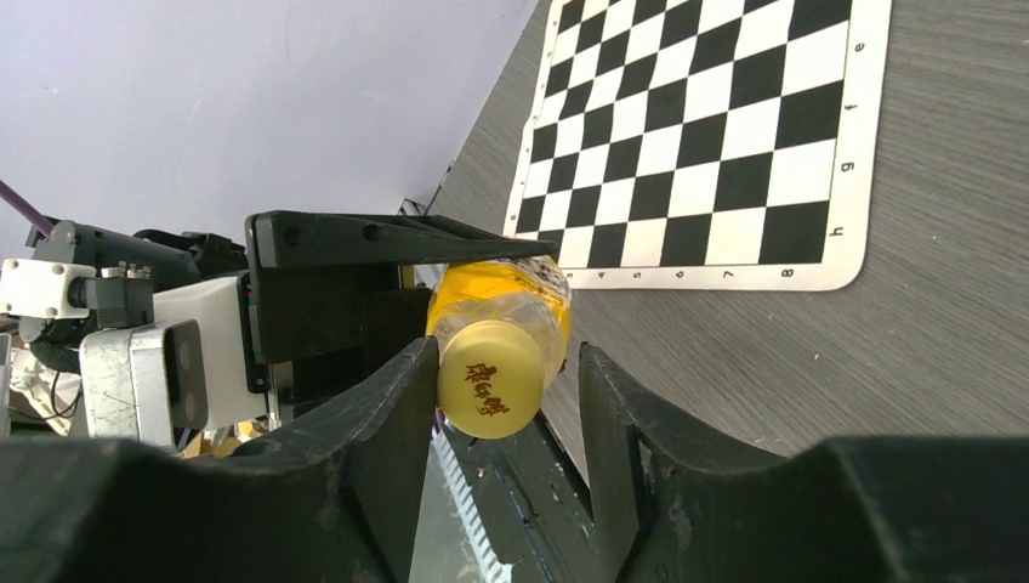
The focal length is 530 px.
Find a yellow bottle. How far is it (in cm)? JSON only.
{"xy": [501, 300], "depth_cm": 18.4}
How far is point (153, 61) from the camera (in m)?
0.567
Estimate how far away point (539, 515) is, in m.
0.409
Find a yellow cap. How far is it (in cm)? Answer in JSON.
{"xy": [490, 363], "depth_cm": 14.2}
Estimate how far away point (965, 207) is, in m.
0.242
